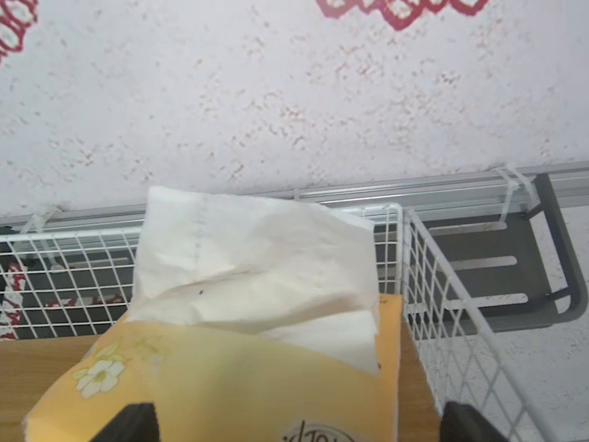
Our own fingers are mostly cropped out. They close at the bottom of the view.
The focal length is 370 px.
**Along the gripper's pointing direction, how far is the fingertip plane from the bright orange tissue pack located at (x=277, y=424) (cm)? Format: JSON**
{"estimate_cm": 1.3}

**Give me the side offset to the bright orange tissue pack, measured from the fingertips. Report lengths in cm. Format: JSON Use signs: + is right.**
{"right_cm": -0.7}

